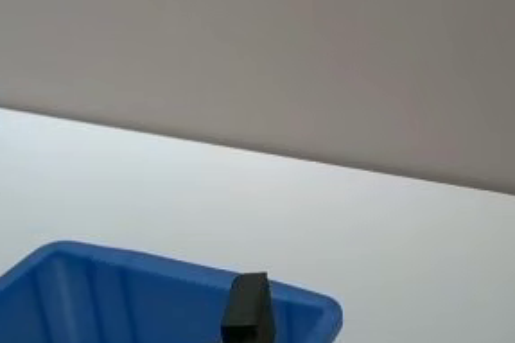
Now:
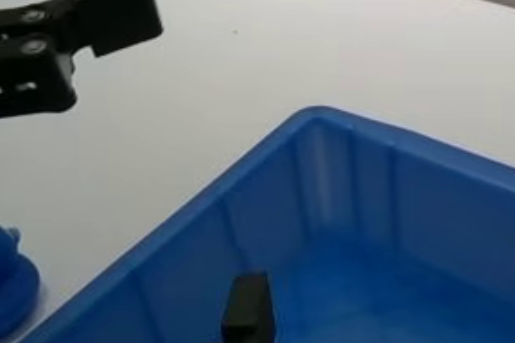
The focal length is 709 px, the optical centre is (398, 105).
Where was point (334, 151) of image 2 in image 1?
[75, 280]
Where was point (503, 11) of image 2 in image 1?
[250, 155]
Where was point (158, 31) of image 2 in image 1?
out of view
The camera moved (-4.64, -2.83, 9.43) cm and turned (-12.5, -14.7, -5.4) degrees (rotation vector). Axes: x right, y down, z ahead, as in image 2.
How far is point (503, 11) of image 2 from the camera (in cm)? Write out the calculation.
In image 1: (250, 155)
Lens distortion: small
Without the rotation = (250, 155) rotated by (12.5, 14.7, 5.4) degrees = (437, -6)
Parallax in x = 437 − 503 = -66 px
Pixels from centre = 437 − 398 = 39 px
Depth = (focal length × move right − pixels from centre × move ahead) / parallax = (709 × (-4.64) − 39 × 9.43) / (-66) = (-3289.76 − 367.77) / (-66) = -3657.53 / (-66) = 55.4 cm
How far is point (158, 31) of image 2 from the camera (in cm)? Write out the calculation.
In image 1: out of view, so can't triangulate
Estimated depth ≈ 17.8 cm
